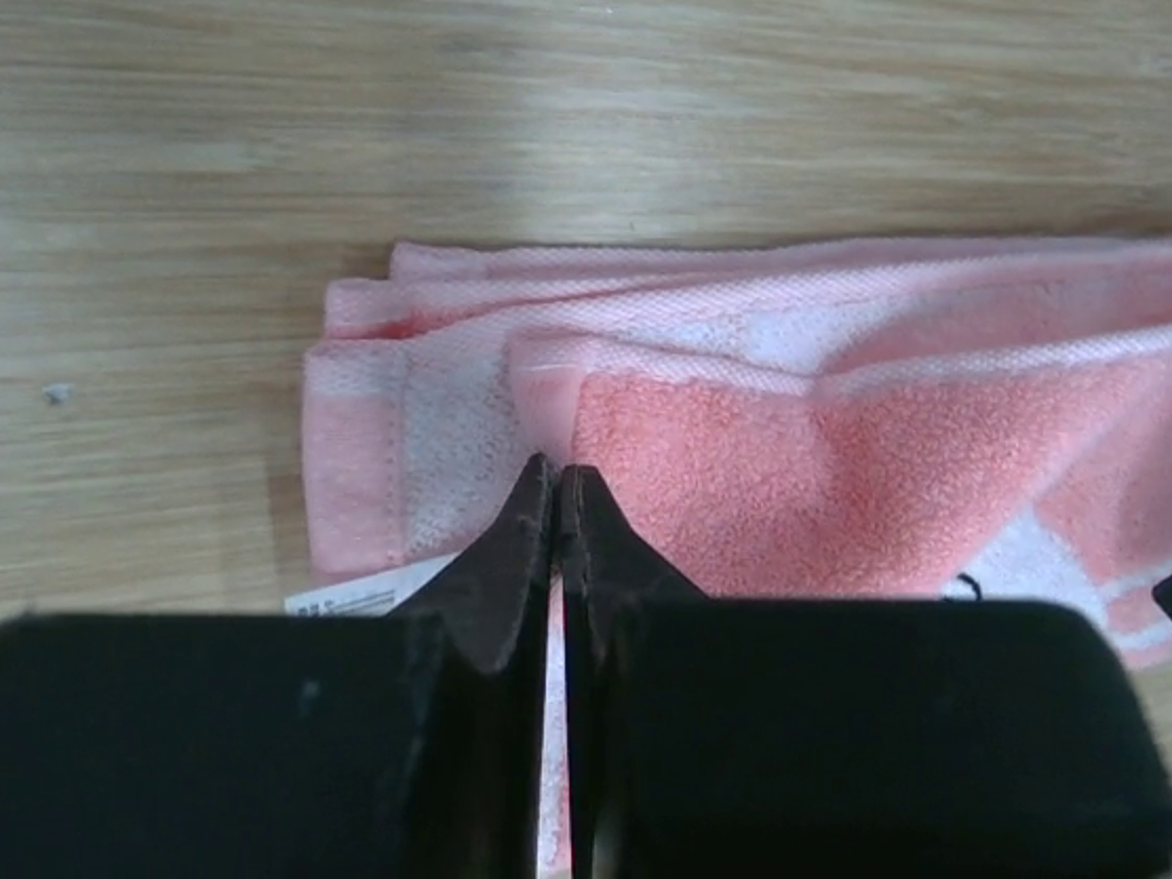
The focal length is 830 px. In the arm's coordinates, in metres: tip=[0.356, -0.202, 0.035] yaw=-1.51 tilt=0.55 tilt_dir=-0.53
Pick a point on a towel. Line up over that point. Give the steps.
Towel: pixel (863, 416)
Where the gripper would land: (549, 457)
Error right in the image ≈ 0.064 m
Error up in the image ≈ 0.002 m
Image right, in the arm's axes = (cos(yaw), sin(yaw)) = (cos(-1.51), sin(-1.51)) = (0.061, -0.998)
Image up, in the arm's axes = (-sin(yaw), cos(yaw)) = (0.998, 0.061)
Move = error right * image right + error up * image up = 0.064 * (0.061, -0.998) + 0.002 * (0.998, 0.061) = (0.006, -0.064) m
Goal = tip + move = (0.356, -0.202) + (0.006, -0.064) = (0.362, -0.266) m
Length of the move = sqrt(0.006^2 + (-0.064)^2) = 0.064 m
Lined up before moving (within 0.02 m)? 0.064 >= 0.02, so no
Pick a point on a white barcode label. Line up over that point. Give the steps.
White barcode label: pixel (365, 595)
Where the gripper would land: (549, 457)
Error right in the image ≈ -0.037 m
Error up in the image ≈ -0.024 m
Image right, in the arm's axes = (cos(yaw), sin(yaw)) = (cos(-1.51), sin(-1.51)) = (0.061, -0.998)
Image up, in the arm's axes = (-sin(yaw), cos(yaw)) = (0.998, 0.061)
Move = error right * image right + error up * image up = -0.037 * (0.061, -0.998) + (-0.024) * (0.998, 0.061) = (-0.026, 0.035) m
Goal = tip + move = (0.356, -0.202) + (-0.026, 0.035) = (0.330, -0.167) m
Length of the move = sqrt((-0.026)^2 + 0.035^2) = 0.044 m
Lined up before moving (within 0.02 m)? 0.044 >= 0.02, so no
